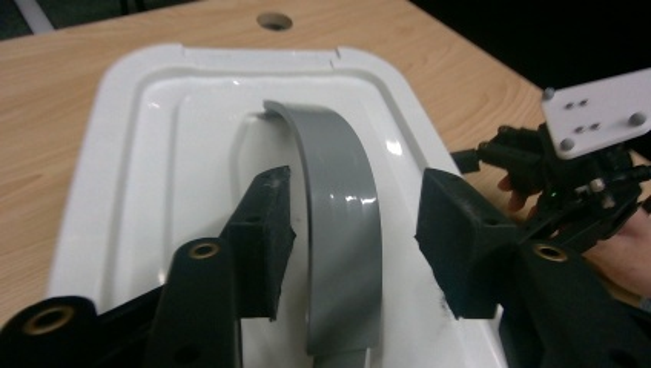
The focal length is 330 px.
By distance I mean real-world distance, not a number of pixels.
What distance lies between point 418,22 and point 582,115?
40.5cm

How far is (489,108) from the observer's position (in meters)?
0.432

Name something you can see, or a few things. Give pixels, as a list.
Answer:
- grey handle (343, 230)

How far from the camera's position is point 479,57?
503mm

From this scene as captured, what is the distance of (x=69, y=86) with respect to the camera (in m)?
0.334

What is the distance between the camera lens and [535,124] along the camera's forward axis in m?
0.429

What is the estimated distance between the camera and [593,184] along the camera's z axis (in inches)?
7.98

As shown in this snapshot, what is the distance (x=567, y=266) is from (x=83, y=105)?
39.6 centimetres

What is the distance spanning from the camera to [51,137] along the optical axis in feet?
0.970

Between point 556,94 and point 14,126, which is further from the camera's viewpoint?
point 14,126

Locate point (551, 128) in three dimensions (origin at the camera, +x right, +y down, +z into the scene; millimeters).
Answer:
(137, -34, 200)

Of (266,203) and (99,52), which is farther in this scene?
(99,52)

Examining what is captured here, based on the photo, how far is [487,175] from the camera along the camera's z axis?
360mm

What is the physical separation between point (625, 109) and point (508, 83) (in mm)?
323

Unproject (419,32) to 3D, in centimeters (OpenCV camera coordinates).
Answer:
(14.7, -23.6, 51.6)

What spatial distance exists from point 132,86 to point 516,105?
45.6 centimetres

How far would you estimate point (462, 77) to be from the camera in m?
0.464
